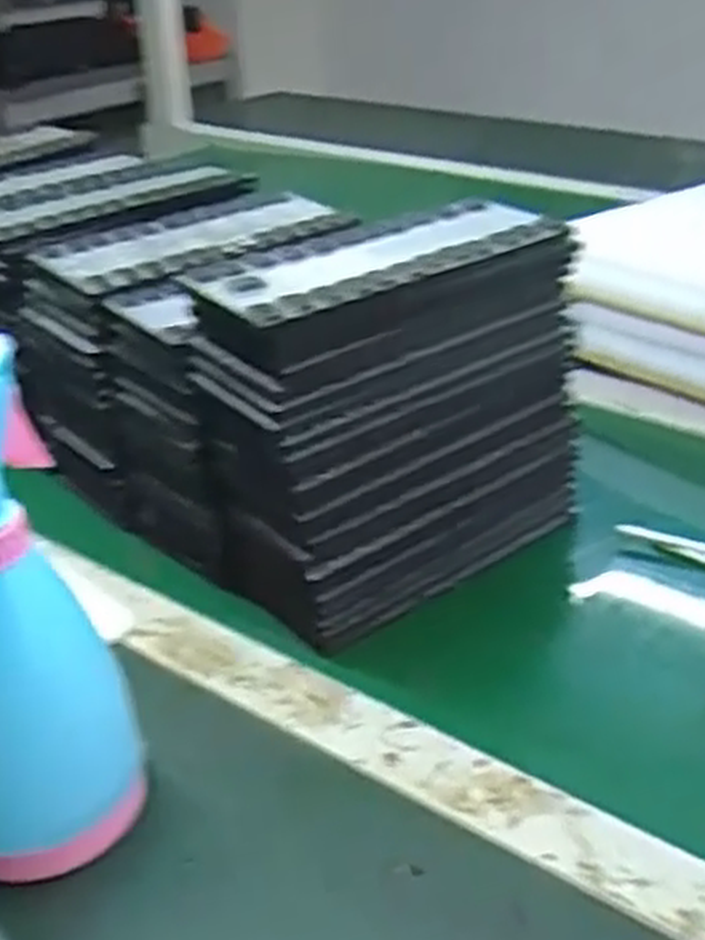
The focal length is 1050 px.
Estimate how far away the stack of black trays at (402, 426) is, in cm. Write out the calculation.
Edge pixels: (363, 227), (363, 636)
Real span: about 22.7 cm
Span in pixels = 636 - 227 = 409 px
Depth = focal length * real span / span in pixels = 1050 * 22.7 / 409 = 58.3 cm
